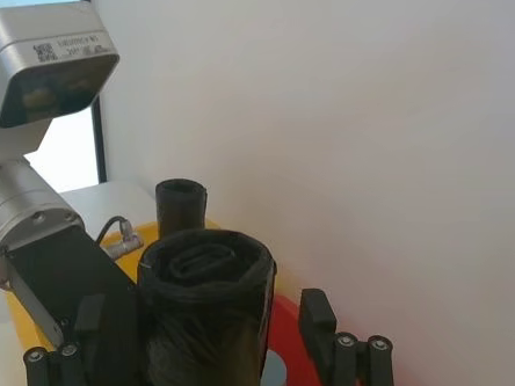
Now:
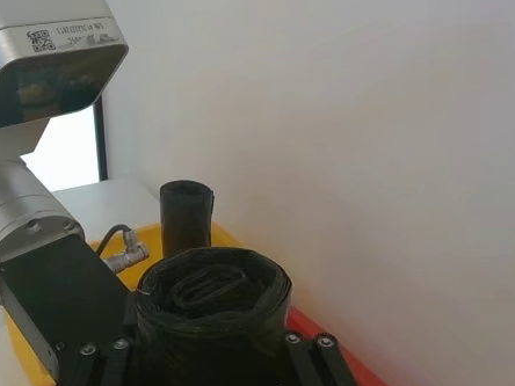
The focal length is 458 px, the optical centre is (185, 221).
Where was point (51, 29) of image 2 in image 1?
[53, 42]
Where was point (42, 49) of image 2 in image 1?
[46, 59]
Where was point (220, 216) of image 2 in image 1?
[214, 215]
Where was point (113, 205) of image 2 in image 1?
[112, 205]
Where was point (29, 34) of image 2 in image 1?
[35, 47]
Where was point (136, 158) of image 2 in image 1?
[134, 160]
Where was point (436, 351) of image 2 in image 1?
[415, 333]
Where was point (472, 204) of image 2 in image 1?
[442, 194]
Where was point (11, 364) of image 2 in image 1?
[17, 356]
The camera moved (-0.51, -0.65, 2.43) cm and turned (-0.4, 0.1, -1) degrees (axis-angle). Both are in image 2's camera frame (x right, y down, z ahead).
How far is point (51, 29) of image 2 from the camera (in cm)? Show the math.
Same point in image 1: (53, 42)
Lens distortion: small
Corrected for the turn = (53, 42) rotated by (0.4, -0.1, 1) degrees = (55, 36)
Parallax in y = 36 - 29 = 7 px, too small to triangulate
Depth: about 11.9 cm
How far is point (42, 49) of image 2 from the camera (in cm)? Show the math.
Same point in image 1: (46, 59)
Lens distortion: small
Corrected for the turn = (46, 59) rotated by (0.4, -0.1, 1) degrees = (48, 53)
Parallax in x = 48 - 42 = 6 px, too small to triangulate
Depth: about 11.7 cm
